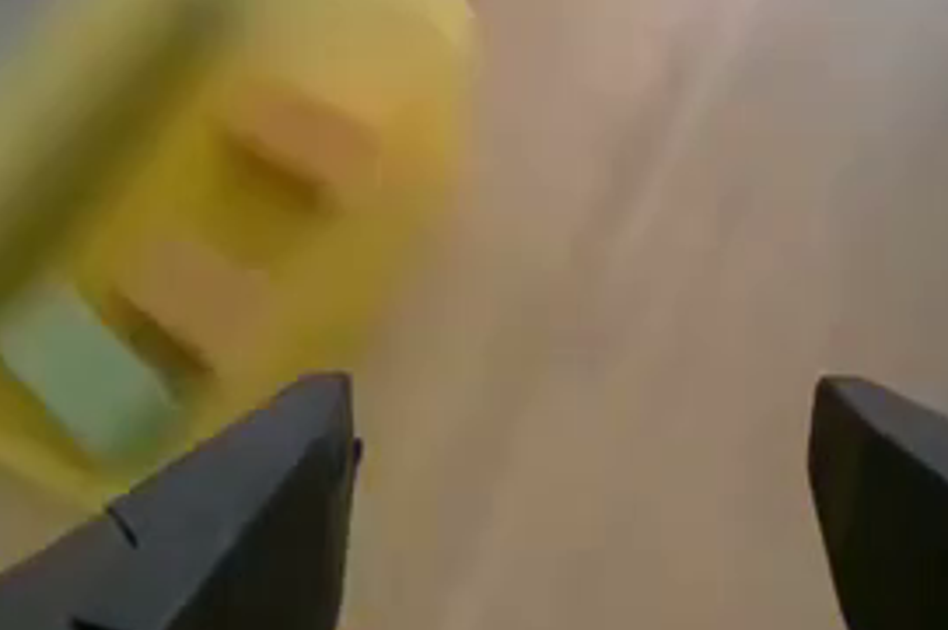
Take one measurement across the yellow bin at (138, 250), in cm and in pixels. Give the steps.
Actual size: about 13.7 cm
Edge pixels: (12, 61), (344, 362)
Size in the image = sqrt((344 - 12)^2 + (362 - 61)^2) = 448 px
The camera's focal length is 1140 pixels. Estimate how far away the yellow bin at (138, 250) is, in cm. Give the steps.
Distance from the camera = focal length * actual size / size in the image = 1140 * 13.7 / 448 = 34.9 cm
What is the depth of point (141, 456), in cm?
31.9
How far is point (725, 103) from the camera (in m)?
0.39
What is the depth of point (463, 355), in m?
0.35
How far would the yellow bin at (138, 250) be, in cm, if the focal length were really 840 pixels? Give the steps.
Distance from the camera = focal length * actual size / size in the image = 840 * 13.7 / 448 = 25.7 cm
